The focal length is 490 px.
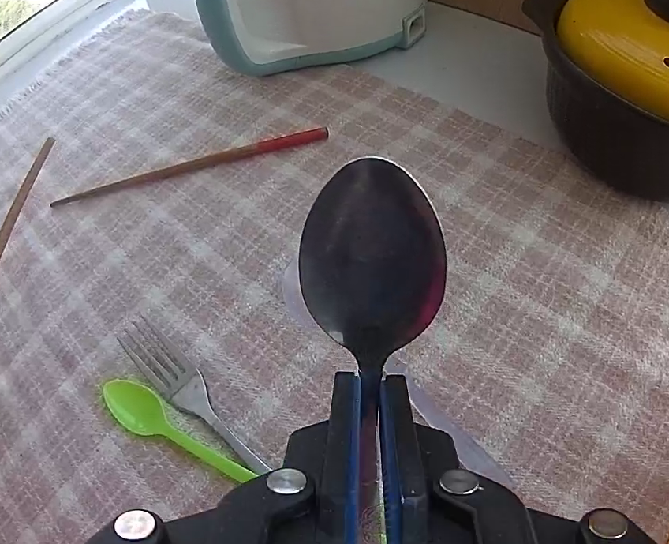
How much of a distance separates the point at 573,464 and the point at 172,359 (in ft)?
0.681

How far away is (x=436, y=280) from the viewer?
12.4 cm

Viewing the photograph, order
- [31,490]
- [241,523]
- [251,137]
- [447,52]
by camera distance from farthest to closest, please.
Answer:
1. [447,52]
2. [251,137]
3. [31,490]
4. [241,523]

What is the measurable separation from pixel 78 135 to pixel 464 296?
351 millimetres

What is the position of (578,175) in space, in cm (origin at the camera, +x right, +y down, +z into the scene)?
(15.3, -6.0, 27.3)

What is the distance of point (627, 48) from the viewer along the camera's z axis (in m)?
0.204

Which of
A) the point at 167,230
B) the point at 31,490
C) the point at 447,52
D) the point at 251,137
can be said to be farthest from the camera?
the point at 447,52

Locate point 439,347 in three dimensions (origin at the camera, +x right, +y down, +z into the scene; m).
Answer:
(0.051, 0.037, 0.231)

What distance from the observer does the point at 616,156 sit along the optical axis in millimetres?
238

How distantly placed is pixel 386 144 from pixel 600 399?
0.201m

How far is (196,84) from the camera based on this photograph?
0.383 meters

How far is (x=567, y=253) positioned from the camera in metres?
0.246

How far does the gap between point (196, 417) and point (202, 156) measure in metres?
0.186

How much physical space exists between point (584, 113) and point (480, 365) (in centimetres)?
15.1

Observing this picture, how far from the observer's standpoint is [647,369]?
202 millimetres

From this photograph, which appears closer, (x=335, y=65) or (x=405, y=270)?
(x=405, y=270)

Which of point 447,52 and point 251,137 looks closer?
point 251,137

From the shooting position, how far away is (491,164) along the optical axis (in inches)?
11.30

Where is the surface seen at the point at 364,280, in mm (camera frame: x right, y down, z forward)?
(8, 2, 123)

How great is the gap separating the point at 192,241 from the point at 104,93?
23.5cm

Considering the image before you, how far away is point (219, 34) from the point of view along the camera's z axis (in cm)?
31.0

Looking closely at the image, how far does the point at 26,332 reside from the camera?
27.3 cm

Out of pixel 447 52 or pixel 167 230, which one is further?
pixel 447 52
